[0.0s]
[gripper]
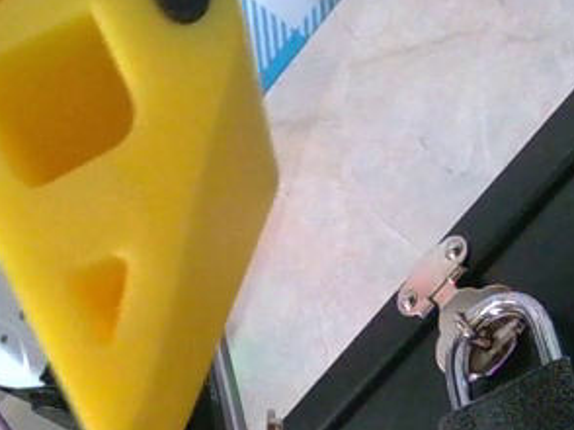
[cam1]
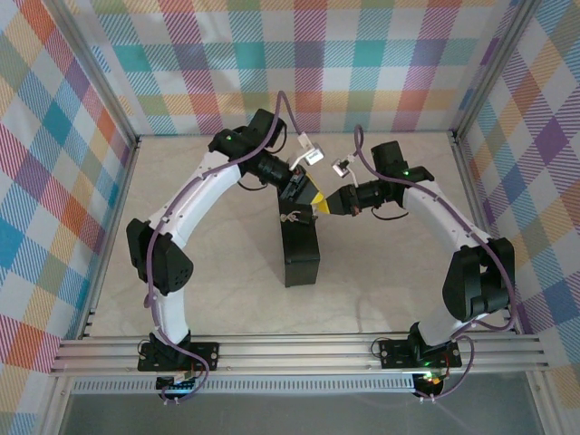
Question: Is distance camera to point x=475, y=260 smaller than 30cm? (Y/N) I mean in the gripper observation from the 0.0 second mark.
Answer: Y

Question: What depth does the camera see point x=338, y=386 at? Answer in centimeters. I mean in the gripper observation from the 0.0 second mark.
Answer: Around 19.3cm

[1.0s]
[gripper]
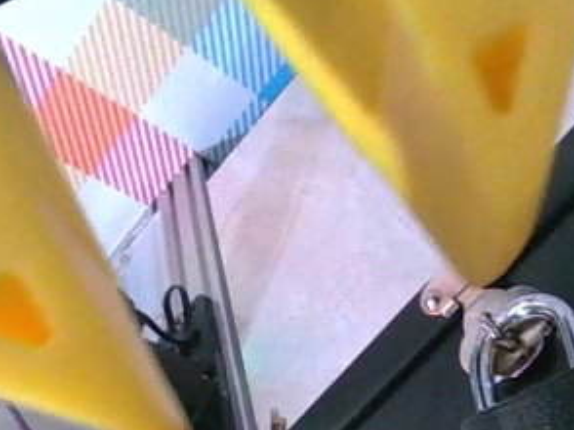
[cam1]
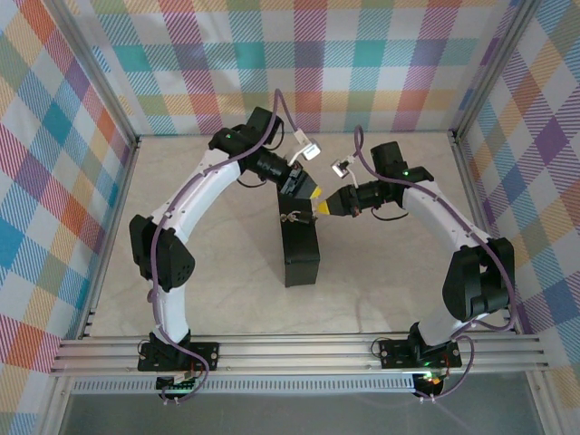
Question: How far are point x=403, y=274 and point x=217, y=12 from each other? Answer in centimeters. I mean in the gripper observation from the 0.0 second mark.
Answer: Around 41.7cm

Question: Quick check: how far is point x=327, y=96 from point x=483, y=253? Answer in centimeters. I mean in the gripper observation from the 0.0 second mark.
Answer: Around 47.3cm

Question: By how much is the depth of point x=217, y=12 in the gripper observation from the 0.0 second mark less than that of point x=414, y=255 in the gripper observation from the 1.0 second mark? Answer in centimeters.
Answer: 41.7cm

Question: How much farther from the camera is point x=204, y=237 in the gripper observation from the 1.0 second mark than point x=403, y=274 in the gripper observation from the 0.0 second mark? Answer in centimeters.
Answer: 24.7cm

